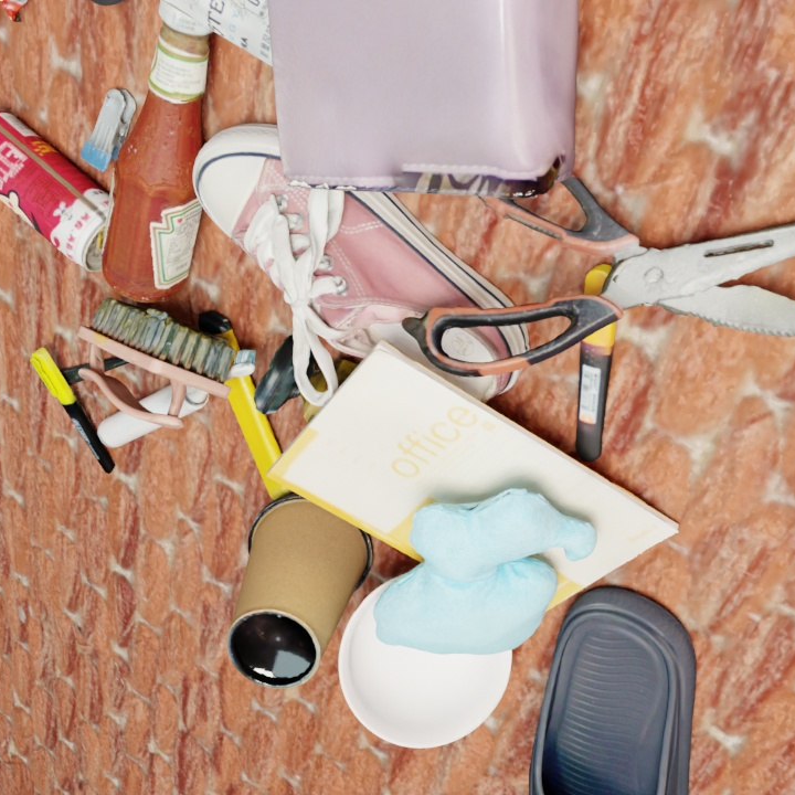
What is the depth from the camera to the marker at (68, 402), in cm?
85.3
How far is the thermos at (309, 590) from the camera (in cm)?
69.8
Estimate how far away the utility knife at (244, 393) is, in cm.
74.1
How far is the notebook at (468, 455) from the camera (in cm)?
60.8
